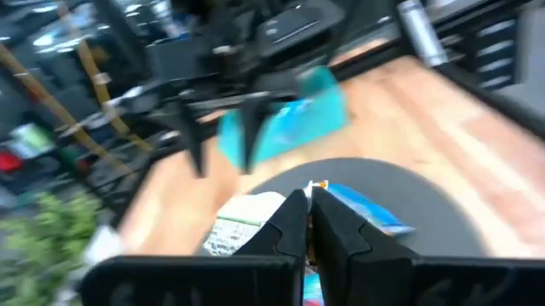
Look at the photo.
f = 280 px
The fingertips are 21.4 cm off the work surface.
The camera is 29.0 cm above the work surface.
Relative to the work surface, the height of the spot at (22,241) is 14.0 cm.
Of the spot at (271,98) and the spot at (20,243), the spot at (20,243) is lower.
